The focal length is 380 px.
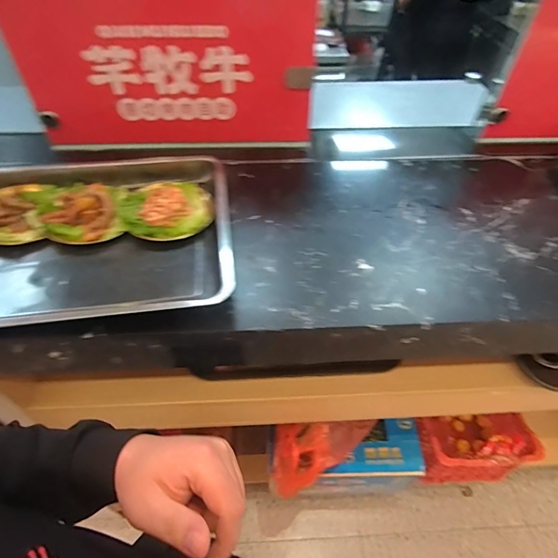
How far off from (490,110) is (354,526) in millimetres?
1439

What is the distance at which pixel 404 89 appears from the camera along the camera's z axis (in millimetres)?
1261

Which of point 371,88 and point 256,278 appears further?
point 371,88

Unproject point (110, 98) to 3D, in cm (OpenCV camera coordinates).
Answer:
(-37.7, -40.3, 84.2)

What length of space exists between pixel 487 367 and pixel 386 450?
0.445 m

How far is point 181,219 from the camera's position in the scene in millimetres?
705

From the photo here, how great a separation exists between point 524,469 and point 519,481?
5.1 cm

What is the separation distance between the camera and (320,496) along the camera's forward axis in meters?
1.412

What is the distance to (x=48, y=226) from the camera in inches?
26.82

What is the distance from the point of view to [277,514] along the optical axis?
1428mm

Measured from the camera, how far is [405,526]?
1402 mm

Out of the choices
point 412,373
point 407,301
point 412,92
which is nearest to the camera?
point 407,301

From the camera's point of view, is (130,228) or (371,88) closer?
(130,228)

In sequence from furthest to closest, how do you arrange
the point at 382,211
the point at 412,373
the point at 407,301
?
the point at 412,373 > the point at 382,211 > the point at 407,301

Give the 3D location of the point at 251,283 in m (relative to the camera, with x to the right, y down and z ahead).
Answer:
(-0.046, 0.007, 0.624)

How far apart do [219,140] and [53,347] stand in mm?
593

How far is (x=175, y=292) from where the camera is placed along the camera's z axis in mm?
614

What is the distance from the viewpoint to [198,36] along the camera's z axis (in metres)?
0.744

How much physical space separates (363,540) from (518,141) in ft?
4.590

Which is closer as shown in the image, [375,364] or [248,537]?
[375,364]

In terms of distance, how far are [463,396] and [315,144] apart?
2.273ft

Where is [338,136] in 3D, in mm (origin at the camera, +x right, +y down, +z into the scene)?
(153, -368, 971)

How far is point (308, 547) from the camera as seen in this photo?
1.371m
